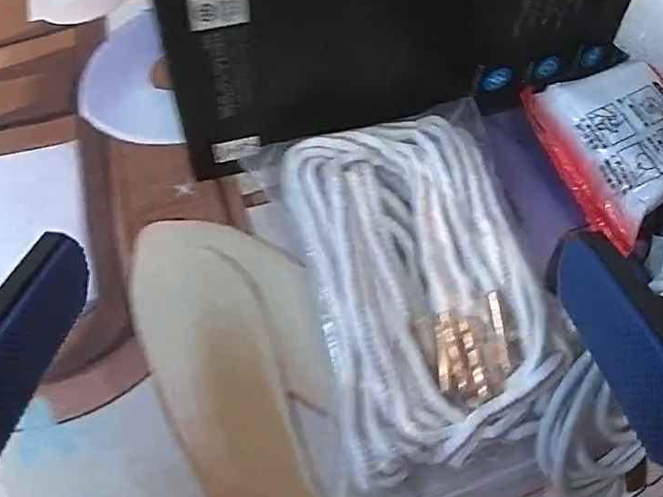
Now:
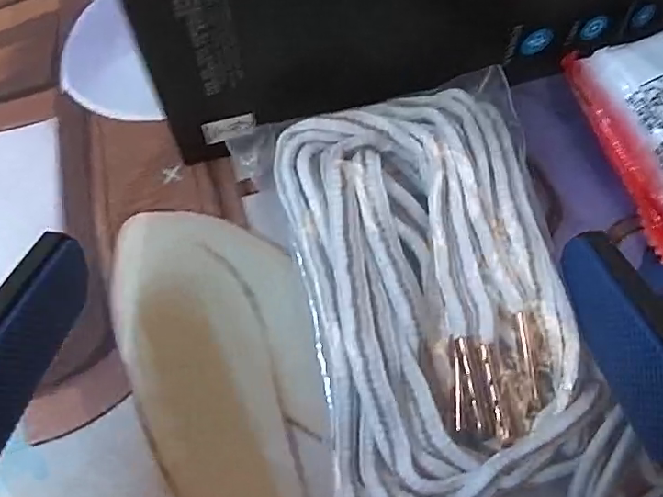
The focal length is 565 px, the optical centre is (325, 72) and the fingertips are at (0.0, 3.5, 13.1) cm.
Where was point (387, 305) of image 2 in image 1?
[381, 285]
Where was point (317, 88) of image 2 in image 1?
[313, 114]
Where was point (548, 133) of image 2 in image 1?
[508, 155]
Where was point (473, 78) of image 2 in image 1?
[448, 107]
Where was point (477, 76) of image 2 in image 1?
[451, 106]
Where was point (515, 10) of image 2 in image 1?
[479, 51]
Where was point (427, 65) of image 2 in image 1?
[406, 97]
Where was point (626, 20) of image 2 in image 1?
[576, 60]
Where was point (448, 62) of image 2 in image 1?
[424, 94]
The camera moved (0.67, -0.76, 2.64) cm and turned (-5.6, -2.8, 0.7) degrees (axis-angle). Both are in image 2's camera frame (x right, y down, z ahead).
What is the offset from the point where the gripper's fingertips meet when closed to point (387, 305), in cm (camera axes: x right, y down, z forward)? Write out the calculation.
Same point in image 1: (381, 285)
Lens distortion: large, but it has little effect on this depth
With the camera's turn undone = (381, 285) rotated by (5.6, 2.8, -0.7) degrees = (409, 224)
Shift in y = 224 - 305 = -81 px
Pixels from centre = 224 - 72 = 152 px
Depth = (focal length · move down - pixels from centre · move ahead) / shift = (565 · (-0.76) - 152 · 2.64) / (-81) = (-429.4 - 401.28) / (-81) = -830.68 / (-81) = 10.3 cm
Right of the camera ≈ 1.2 cm
Down from the camera ≈ 4.5 cm
From the fingertips = (right, down, depth) - fingertips = (1.2, 4.5, 10.3) - (0.0, 3.5, 13.1) = (1.2, 1.0, -2.8) cm
Would closing now pinch that exact spot? maybe
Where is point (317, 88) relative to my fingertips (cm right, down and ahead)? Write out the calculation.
Same point in image 1: (313, 114)
Lens distortion: small
With the camera's turn undone = (313, 114) rotated by (5.6, 2.8, -0.7) degrees = (341, 59)
Shift in y = 59 - 88 = -29 px
Pixels from centre = 59 - 72 = -13 px
Depth = (focal length · move down - pixels from centre · move ahead) / shift = (565 · (-0.76) - (-13) · 2.64) / (-29) = (-429.4 - (-34.32)) / (-29) = -395.08 / (-29) = 13.6 cm
Right of the camera = (x - centre x) · depth / focal length = (317 - 325) · 13.6 / 565 = -0.2 cm
Down from the camera = (y - centre y) · depth / focal length = (88 - 72) · 13.6 / 565 = 0.4 cm
From the fingertips = (right, down, depth) - fingertips = (-0.2, 0.4, 13.6) - (0.0, 3.5, 13.1) = (-0.2, -3.1, 0.5) cm
Would closing now pinch that exact spot? no
